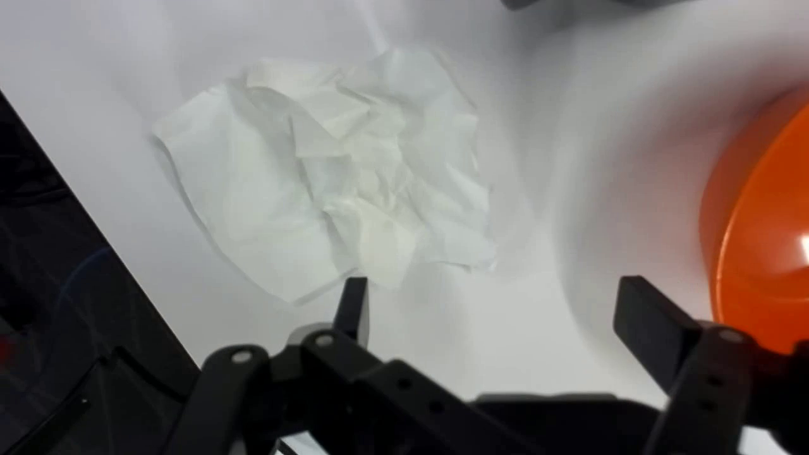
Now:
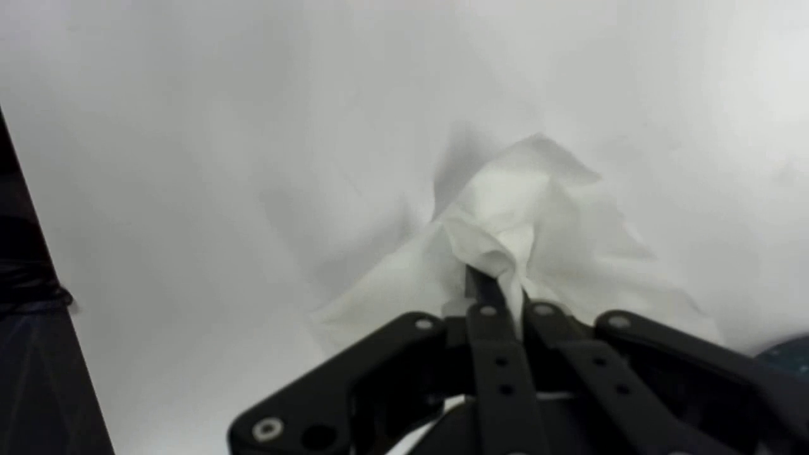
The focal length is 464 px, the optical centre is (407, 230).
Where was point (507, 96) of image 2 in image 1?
out of view
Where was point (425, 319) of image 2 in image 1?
on the gripper
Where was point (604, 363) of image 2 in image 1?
on the gripper
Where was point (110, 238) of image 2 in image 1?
out of view
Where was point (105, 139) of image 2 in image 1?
out of view
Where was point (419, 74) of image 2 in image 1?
out of view
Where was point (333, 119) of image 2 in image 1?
out of view
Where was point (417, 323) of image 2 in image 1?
on the gripper
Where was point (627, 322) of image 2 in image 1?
on the gripper
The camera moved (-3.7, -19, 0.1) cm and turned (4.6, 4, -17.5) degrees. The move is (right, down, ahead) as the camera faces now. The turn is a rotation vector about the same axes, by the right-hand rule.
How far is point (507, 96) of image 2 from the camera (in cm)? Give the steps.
Same point in image 1: out of view, so can't triangulate
Depth by eye ≈ 17.3 cm
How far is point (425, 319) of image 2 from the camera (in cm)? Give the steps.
Same point in image 1: it moves with the camera, so can't triangulate
Depth by eye ≈ 12.0 cm
